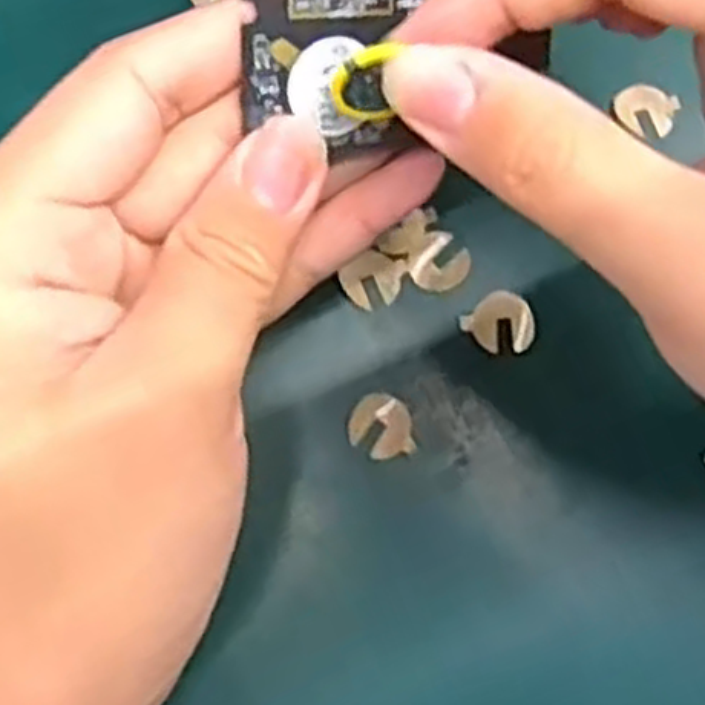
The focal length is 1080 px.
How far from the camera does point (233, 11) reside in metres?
0.199

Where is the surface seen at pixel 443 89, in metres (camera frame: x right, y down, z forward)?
(0.017, -0.048, 0.192)

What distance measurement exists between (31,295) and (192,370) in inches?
1.22

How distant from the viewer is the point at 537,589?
30.9cm

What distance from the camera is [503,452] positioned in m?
0.311

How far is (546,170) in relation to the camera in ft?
0.609

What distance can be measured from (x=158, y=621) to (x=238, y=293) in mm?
59

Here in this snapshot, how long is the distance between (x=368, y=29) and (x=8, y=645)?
13.0 centimetres

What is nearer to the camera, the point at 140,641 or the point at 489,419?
the point at 140,641

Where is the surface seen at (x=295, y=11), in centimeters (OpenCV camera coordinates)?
(-1.1, -6.6, 20.3)

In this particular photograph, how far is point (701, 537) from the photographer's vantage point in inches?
11.95

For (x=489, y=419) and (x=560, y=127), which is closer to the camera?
(x=560, y=127)

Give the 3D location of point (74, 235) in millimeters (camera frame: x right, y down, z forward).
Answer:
(-50, -21, 193)

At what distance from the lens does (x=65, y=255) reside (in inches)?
7.54

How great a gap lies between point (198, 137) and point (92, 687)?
101 mm

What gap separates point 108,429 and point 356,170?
0.081m

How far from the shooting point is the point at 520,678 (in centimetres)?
30.7

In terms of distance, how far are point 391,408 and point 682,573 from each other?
0.089 meters

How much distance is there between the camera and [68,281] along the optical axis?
0.193 metres

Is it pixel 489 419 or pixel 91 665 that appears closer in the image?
pixel 91 665

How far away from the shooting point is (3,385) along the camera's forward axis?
18.5 centimetres
